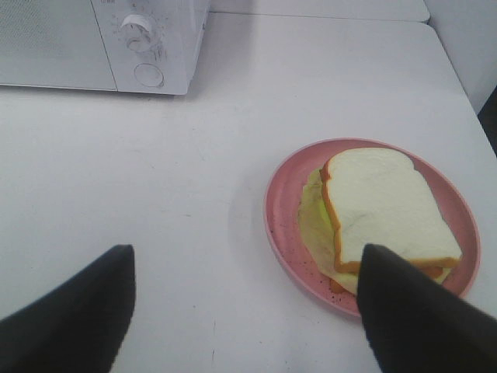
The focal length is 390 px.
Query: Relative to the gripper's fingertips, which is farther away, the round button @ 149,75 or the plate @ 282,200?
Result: the round button
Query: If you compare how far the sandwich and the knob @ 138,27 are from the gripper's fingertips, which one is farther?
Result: the knob
